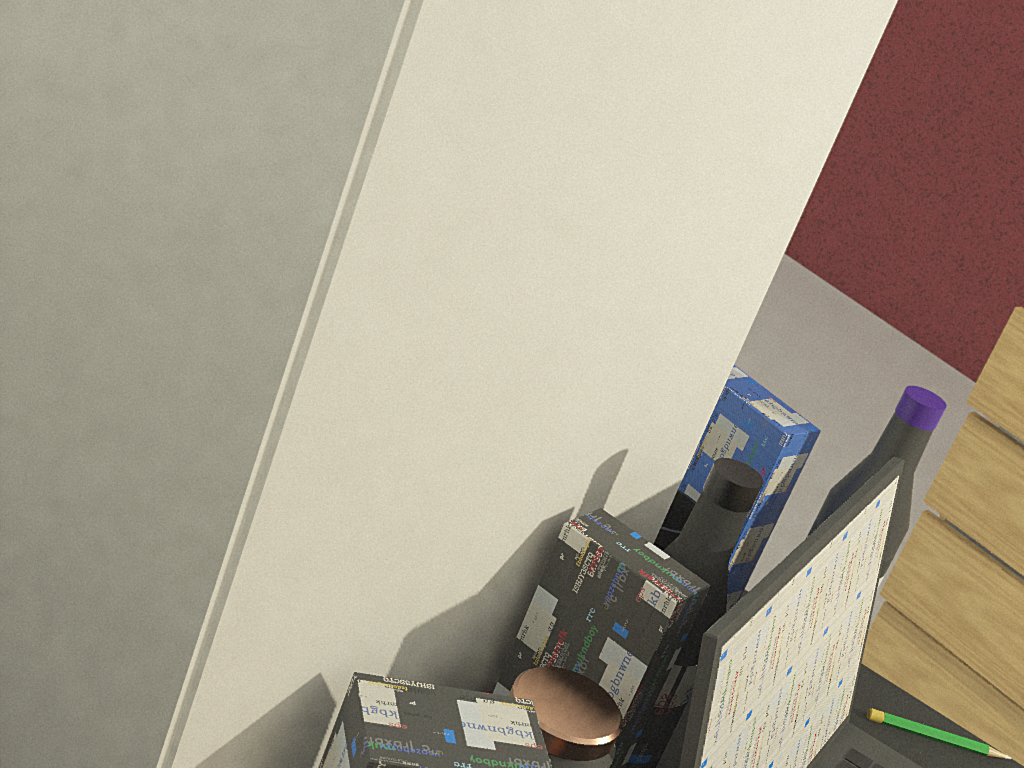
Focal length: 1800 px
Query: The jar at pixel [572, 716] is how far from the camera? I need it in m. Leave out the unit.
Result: 0.92
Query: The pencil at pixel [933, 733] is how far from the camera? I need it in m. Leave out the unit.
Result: 1.28
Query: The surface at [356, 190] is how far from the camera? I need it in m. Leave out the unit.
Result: 0.67
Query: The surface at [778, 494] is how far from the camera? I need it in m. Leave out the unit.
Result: 1.26
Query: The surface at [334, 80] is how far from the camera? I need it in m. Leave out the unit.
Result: 0.66
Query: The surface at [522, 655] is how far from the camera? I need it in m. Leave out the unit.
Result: 1.03
